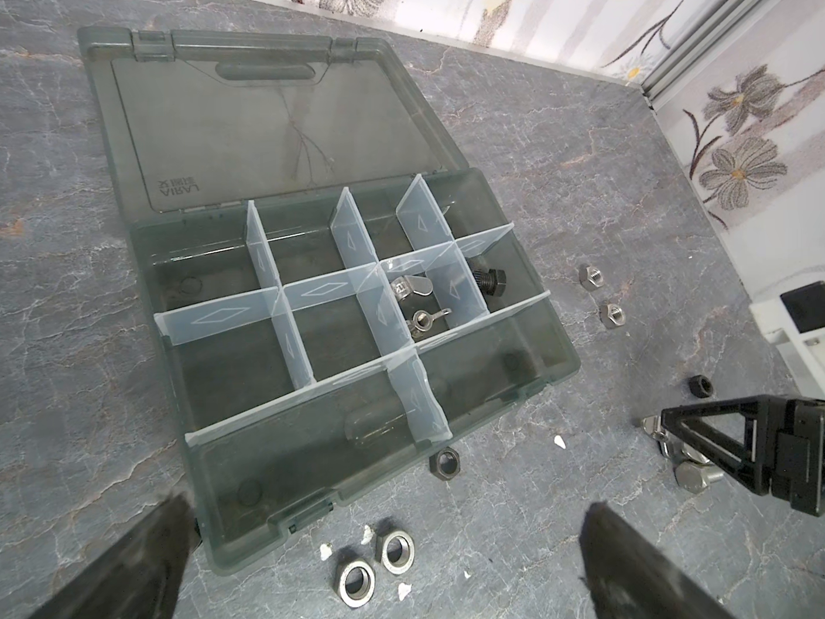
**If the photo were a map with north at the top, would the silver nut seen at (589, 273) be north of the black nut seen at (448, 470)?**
yes

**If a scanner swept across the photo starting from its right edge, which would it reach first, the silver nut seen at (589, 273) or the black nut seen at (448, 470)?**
the silver nut

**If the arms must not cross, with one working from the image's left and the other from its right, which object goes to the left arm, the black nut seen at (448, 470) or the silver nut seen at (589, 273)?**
the black nut

